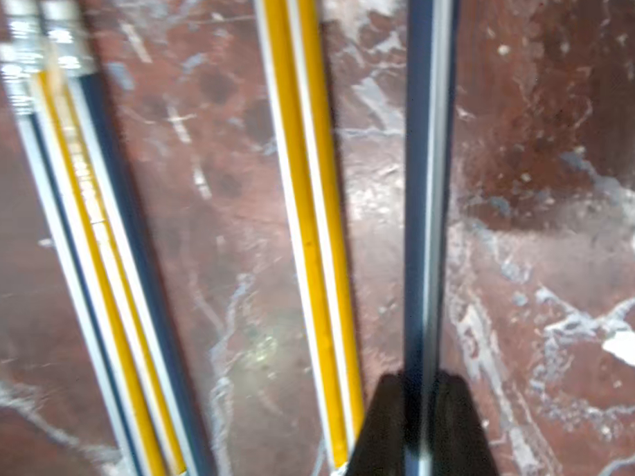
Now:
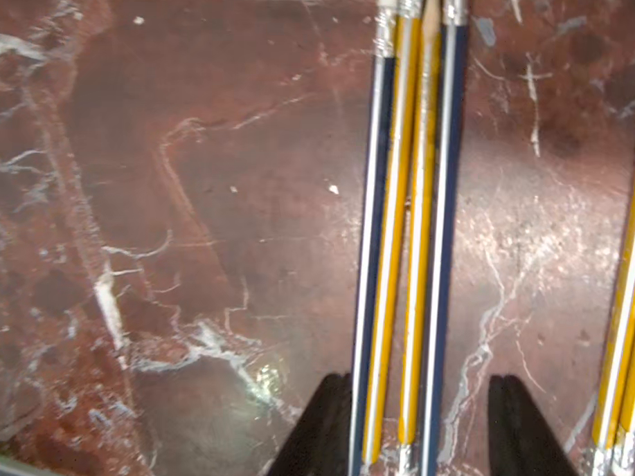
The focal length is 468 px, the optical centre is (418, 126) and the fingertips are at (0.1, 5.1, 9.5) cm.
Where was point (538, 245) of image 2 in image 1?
[236, 283]
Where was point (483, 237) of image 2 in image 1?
[188, 279]
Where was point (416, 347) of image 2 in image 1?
[155, 386]
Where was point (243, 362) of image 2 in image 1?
[32, 407]
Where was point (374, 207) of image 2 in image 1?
[72, 261]
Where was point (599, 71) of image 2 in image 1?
[233, 109]
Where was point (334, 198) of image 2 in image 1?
[50, 251]
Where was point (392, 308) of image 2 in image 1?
[125, 353]
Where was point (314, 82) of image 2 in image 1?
out of view
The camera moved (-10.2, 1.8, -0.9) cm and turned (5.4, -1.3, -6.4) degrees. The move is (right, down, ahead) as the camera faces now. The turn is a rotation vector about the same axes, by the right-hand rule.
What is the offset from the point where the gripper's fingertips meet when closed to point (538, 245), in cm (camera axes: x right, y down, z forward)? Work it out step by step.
In image 1: (236, 283)
Lens distortion: small
Corrected for the turn = (236, 283) rotated by (-5.4, 1.3, 6.4) degrees = (223, 310)
Shift in x = 223 − 538 = -315 px
Pixels from centre = 223 − 418 = -195 px
Depth = (focal length × move right − pixels from centre × move ahead) ÷ shift = (468 × (-10.2) − (-195) × (-0.9)) ÷ (-315) = (-4773.6 − 175.5) ÷ (-315) = -4949.1 ÷ (-315) = 15.7 cm
Right of the camera ≈ 4.0 cm
Down from the camera ≈ 3.7 cm
Offset = (right, down, depth) − fingertips = (4.0, 3.7, 15.7) − (0.1, 5.1, 9.5) = (3.9, -1.4, 6.2) cm
Would closing now pinch that exact spot? no
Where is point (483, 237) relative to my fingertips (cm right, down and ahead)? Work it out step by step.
In image 1: (188, 279)
Lens distortion: small
Corrected for the turn = (188, 279) rotated by (-5.4, 1.3, 6.4) degrees = (175, 300)
Shift in x = 175 − 483 = -308 px
Pixels from centre = 175 − 418 = -243 px
Depth = (focal length × move right − pixels from centre × move ahead) ÷ shift = (468 × (-10.2) − (-243) × (-0.9)) ÷ (-308) = (-4773.6 − 218.7) ÷ (-308) = -4992.3 ÷ (-308) = 16.2 cm
Right of the camera ≈ 2.2 cm
Down from the camera ≈ 3.6 cm
Offset = (right, down, depth) − fingertips = (2.2, 3.6, 16.2) − (0.1, 5.1, 9.5) = (2.1, -1.5, 6.7) cm
Would closing now pinch that exact spot? no
